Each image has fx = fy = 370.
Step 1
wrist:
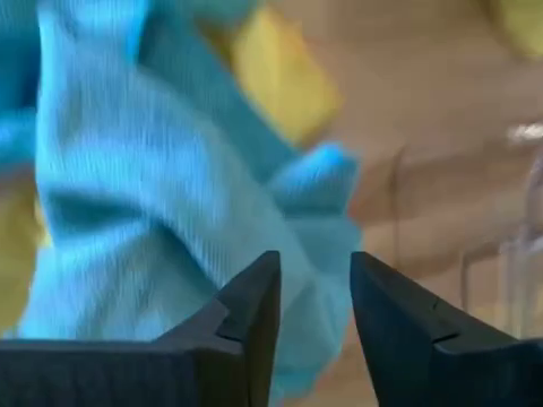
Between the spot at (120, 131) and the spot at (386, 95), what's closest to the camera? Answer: the spot at (120, 131)
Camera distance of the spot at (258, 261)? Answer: 9.6 centimetres
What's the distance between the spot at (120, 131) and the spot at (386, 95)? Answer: 14.7 centimetres
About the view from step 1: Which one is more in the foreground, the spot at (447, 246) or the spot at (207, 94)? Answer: the spot at (207, 94)
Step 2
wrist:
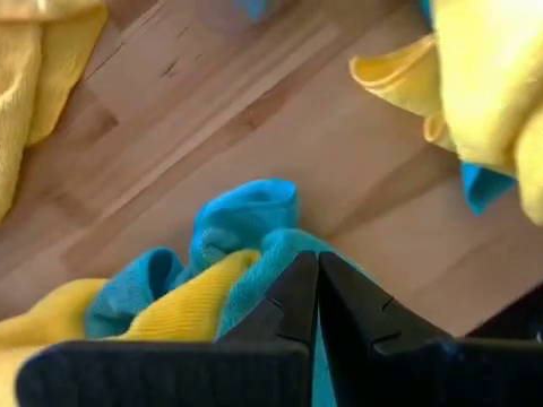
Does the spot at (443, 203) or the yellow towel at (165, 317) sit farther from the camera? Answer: the spot at (443, 203)
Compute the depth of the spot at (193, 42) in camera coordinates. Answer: 24.4 centimetres
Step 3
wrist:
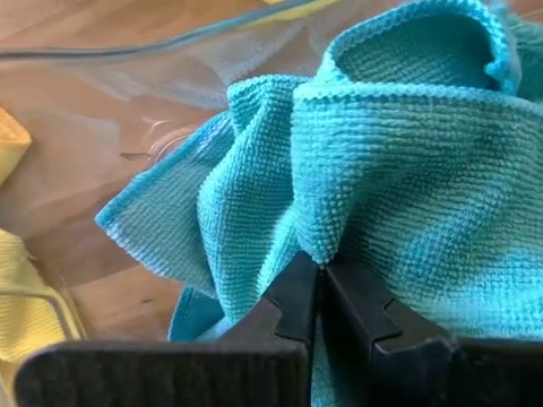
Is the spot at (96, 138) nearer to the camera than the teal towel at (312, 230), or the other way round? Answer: the teal towel at (312, 230)
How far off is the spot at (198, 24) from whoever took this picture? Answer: 16.8 centimetres
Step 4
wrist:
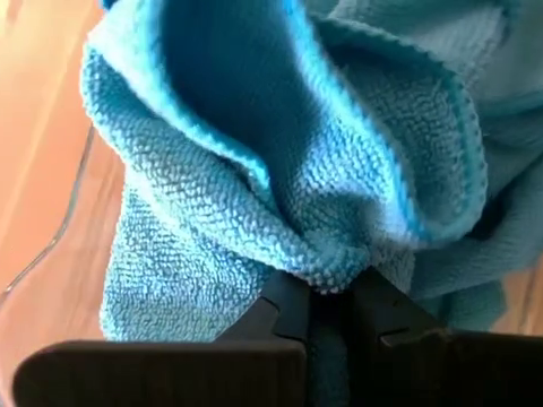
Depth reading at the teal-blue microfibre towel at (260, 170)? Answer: 9.4 centimetres
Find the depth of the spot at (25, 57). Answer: 23.8 centimetres
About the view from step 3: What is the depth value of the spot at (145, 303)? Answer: 19.2 centimetres
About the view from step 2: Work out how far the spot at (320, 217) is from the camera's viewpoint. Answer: 25.9 centimetres
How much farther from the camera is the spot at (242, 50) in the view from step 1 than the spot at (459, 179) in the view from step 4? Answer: 8.7 centimetres
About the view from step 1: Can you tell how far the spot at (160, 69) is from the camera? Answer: 15.7 centimetres
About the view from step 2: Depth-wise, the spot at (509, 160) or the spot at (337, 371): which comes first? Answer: the spot at (337, 371)
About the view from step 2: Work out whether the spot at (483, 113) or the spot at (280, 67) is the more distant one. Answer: the spot at (280, 67)
